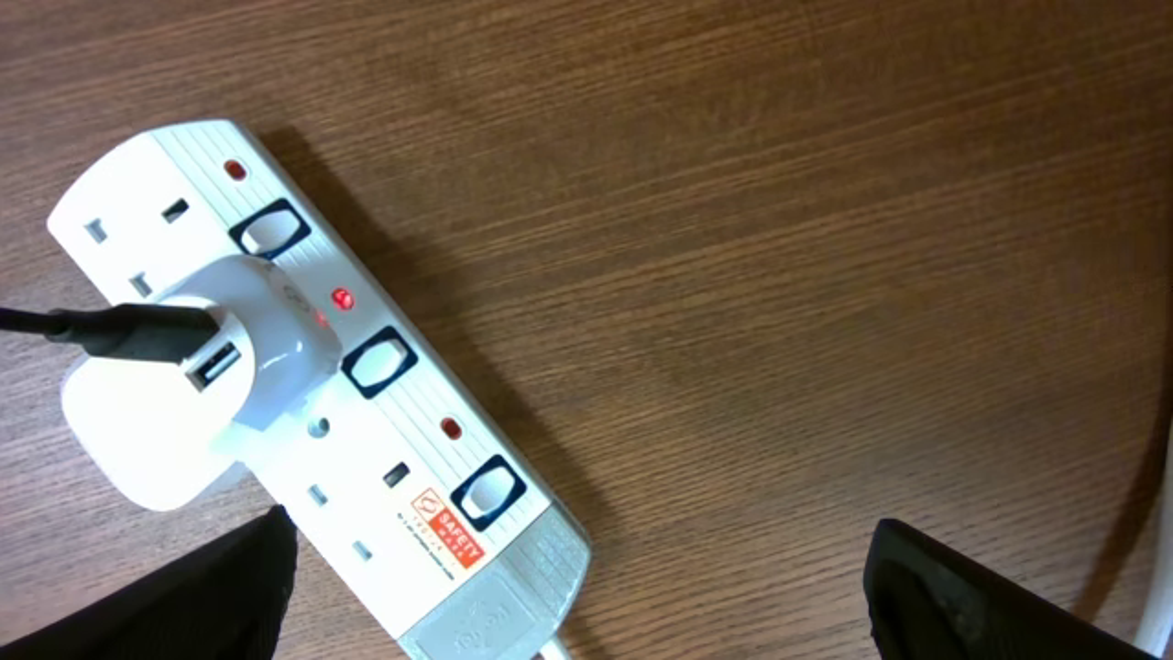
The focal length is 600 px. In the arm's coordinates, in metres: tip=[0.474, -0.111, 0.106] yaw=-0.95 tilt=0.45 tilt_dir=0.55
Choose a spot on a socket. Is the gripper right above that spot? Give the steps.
Socket: at (396, 440)
Spot straight below the gripper: (570, 433)
Error right in the image ≈ -0.055 m
Error up in the image ≈ 0.001 m
Image right, in the arm's axes = (cos(yaw), sin(yaw)) = (cos(-0.95), sin(-0.95)) = (0.582, -0.813)
Image up, in the arm's axes = (-sin(yaw), cos(yaw)) = (0.813, 0.582)
Move = error right × image right + error up × image up = -0.055 × (0.582, -0.813) + 0.001 × (0.813, 0.582) = (-0.031, 0.045) m
Target = tip + move = (0.474, -0.111) + (-0.031, 0.045) = (0.443, -0.066) m
Distance to move = √((-0.031)² + 0.045²) = 0.055 m
Lined up (within 0.02 m)? 0.055 ≥ 0.02, so no
